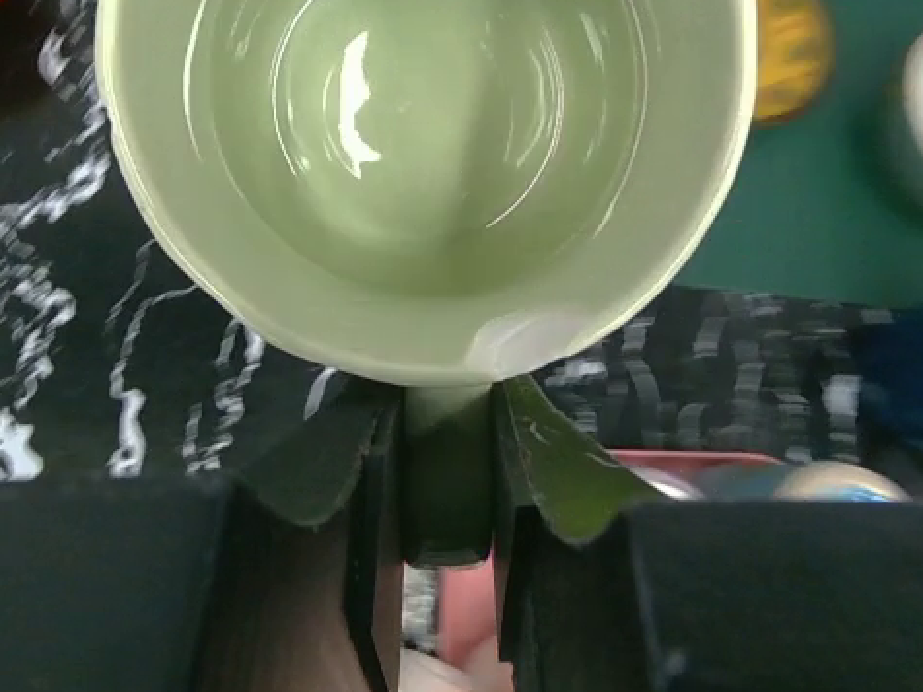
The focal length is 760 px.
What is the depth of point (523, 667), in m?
0.086
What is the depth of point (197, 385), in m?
0.394
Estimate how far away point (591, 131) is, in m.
0.132
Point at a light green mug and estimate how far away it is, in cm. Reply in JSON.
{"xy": [426, 39], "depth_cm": 13.5}
